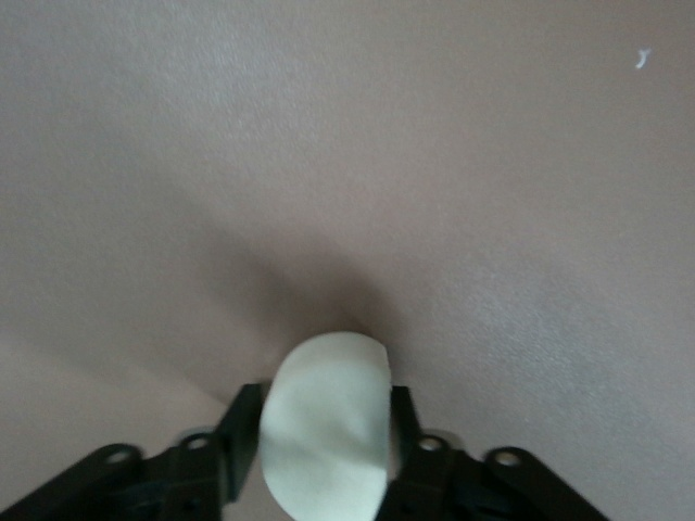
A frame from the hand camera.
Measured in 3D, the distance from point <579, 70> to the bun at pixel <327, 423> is fifteen centimetres.
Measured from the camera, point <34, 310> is sixteen centimetres away.
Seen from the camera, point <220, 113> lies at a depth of fifteen centimetres.
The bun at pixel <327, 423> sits thirteen centimetres from the camera.
